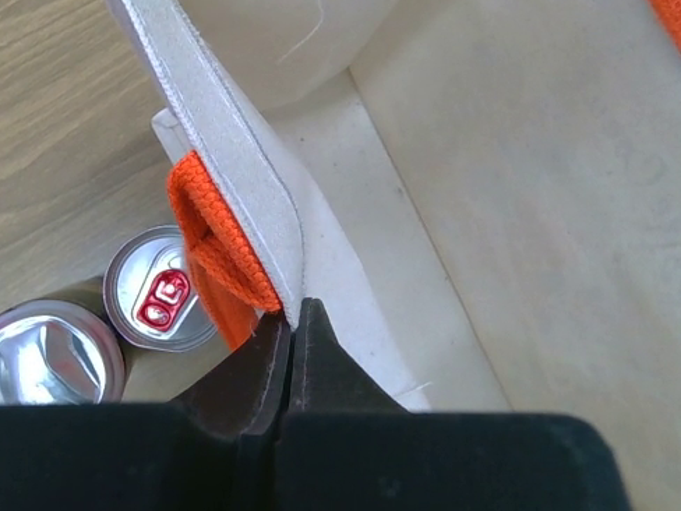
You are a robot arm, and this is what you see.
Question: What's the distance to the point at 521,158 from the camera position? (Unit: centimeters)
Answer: Close to 26.4 cm.

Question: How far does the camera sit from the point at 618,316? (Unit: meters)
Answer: I'd estimate 0.256 m.

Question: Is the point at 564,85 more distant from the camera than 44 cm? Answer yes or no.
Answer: No

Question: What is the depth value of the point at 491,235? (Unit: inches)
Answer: Its depth is about 12.4 in.

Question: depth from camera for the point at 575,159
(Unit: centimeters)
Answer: 23.4 cm, roughly.

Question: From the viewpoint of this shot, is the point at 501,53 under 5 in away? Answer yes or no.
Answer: No

